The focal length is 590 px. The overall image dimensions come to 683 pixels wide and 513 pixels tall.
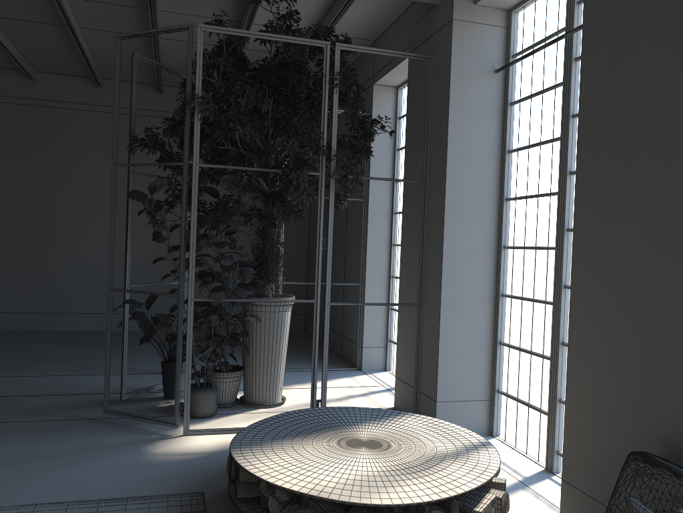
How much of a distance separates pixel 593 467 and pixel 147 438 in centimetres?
338

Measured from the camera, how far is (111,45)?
835 centimetres

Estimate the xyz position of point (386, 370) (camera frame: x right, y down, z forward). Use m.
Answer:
(0.60, 1.51, 7.86)

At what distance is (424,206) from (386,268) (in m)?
2.49

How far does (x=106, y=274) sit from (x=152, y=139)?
544 cm

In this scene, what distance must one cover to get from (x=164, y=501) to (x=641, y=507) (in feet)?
8.78

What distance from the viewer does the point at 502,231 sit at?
5201 millimetres

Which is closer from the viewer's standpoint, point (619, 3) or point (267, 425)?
point (619, 3)

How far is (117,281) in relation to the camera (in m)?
10.3

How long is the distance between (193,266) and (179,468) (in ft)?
5.23

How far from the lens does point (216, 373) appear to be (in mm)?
5718

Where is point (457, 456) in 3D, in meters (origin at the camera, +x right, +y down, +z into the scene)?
(0.71, 1.22, 3.60)

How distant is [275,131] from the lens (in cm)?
611

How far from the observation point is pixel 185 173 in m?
4.89

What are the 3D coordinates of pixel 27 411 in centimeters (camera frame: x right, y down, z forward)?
(-289, 142, 544)

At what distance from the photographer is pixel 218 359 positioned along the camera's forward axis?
5.66 meters

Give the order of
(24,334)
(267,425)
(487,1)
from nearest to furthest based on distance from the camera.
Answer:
(267,425), (487,1), (24,334)

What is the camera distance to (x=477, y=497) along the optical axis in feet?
10.8

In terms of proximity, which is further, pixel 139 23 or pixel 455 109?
pixel 139 23

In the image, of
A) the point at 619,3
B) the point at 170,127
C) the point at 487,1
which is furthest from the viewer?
the point at 170,127

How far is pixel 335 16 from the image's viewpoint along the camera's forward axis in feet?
21.5

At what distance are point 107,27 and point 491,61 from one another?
5135mm

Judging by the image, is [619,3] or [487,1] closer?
[619,3]
